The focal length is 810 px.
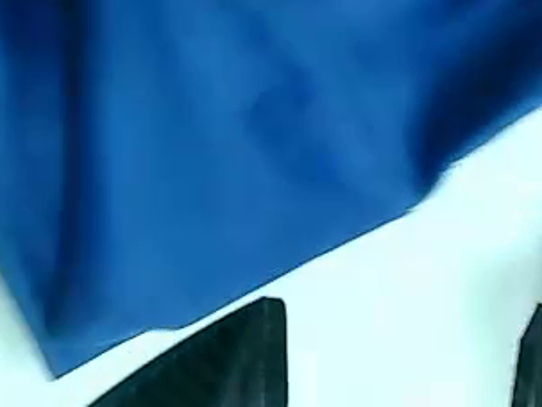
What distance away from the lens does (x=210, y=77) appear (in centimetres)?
20.8

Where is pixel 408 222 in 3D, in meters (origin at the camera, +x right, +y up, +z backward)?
(0.040, -0.005, -0.234)

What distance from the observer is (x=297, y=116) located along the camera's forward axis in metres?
0.218

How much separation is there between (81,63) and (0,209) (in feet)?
0.131

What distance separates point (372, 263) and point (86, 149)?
0.087 metres

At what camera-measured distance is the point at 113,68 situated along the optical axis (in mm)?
199

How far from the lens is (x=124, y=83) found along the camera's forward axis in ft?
0.658

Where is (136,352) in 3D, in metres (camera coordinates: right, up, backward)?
(-0.035, -0.039, -0.215)

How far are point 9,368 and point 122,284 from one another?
0.035 meters

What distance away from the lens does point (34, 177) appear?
7.85 inches

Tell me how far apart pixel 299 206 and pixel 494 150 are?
0.063 meters

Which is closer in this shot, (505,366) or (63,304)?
(63,304)

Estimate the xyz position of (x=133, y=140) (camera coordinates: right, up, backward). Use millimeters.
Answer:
(-34, 16, -202)

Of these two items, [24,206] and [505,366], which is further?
[505,366]

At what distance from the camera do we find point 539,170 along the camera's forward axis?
0.245 m

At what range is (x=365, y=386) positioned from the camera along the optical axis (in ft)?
0.781

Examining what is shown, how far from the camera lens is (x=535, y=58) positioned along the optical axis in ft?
0.769

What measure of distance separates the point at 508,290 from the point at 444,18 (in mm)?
86

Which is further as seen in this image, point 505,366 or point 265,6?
point 505,366

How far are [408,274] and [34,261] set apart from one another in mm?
105

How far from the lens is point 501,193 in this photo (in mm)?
242
